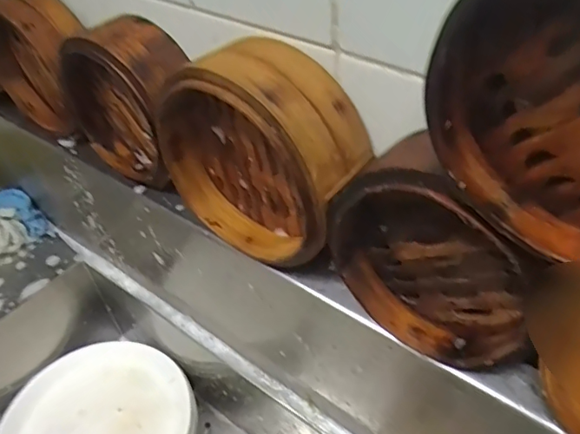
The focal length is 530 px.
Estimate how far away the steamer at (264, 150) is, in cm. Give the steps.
Edges: (165, 83), (346, 183)
True span ≈ 15.7 cm
Apparent span = √((346 − 165)² + (183 − 83)²) = 207 px
Distance = focal length × true span / apparent span = 530 × 15.7 / 207 = 40.2 cm
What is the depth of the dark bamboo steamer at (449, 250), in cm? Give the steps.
Edges: (358, 175), (520, 359)
True span ≈ 15.4 cm
Apparent span = √((520 − 358)² + (359 − 175)²) = 245 px
Distance = focal length × true span / apparent span = 530 × 15.4 / 245 = 33.3 cm
